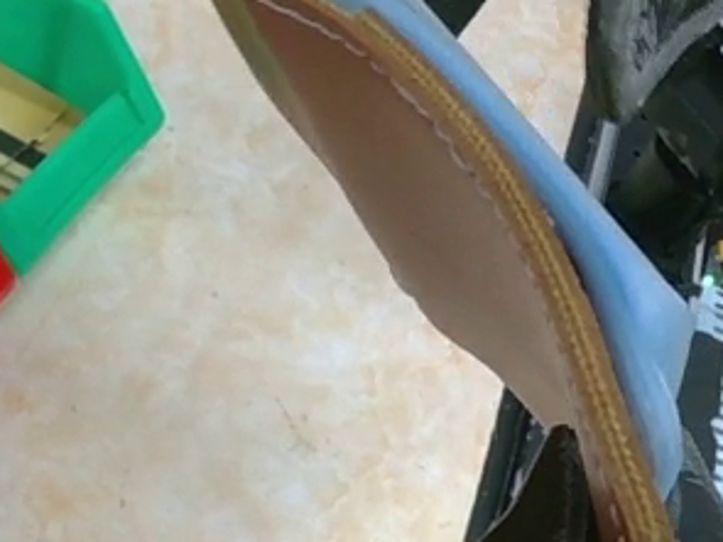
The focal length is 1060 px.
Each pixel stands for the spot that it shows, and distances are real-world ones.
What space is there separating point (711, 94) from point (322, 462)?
285 millimetres

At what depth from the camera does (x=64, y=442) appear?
49.5 centimetres

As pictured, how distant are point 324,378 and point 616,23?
0.430m

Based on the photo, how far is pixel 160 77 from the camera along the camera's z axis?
24.82 inches

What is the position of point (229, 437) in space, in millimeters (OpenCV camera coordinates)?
(-58, 77, 517)

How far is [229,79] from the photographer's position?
0.644 metres

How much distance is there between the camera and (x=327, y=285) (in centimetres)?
58.2

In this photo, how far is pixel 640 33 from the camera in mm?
136

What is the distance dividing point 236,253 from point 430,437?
13.7cm

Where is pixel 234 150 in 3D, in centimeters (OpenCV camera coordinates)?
(-6.5, -6.5, 61.5)

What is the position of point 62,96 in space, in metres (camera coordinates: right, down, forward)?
(-0.142, -0.086, 0.579)

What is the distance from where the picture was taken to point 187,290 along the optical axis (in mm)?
556

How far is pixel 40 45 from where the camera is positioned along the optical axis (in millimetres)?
561

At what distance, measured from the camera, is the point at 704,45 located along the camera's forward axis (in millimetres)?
565

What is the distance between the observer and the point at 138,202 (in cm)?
57.8
